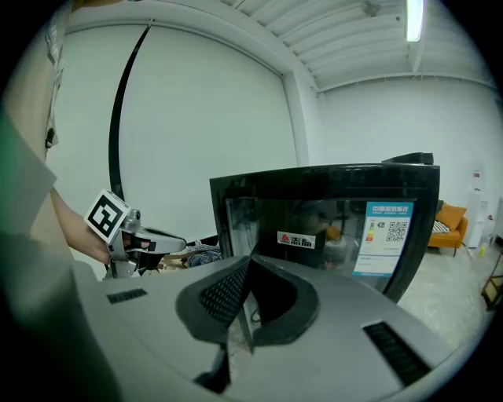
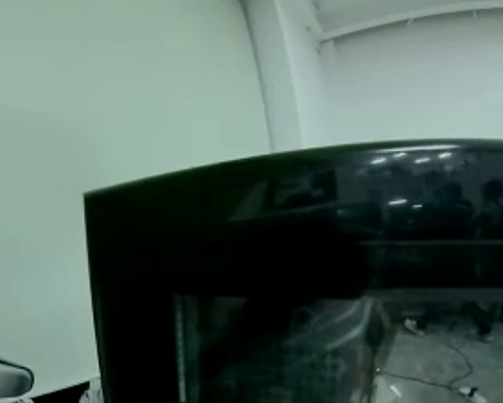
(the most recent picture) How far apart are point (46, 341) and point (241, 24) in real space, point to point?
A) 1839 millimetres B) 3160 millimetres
A) 1839 millimetres
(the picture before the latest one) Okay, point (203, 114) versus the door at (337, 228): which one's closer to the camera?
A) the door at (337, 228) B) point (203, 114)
A) the door at (337, 228)
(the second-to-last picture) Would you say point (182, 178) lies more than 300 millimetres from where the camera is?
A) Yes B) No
A) Yes
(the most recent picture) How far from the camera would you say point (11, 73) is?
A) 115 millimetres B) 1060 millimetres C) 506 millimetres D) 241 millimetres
C) 506 millimetres
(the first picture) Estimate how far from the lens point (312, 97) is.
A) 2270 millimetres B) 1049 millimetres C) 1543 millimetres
C) 1543 millimetres
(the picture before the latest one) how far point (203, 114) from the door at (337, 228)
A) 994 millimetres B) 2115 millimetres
A) 994 millimetres
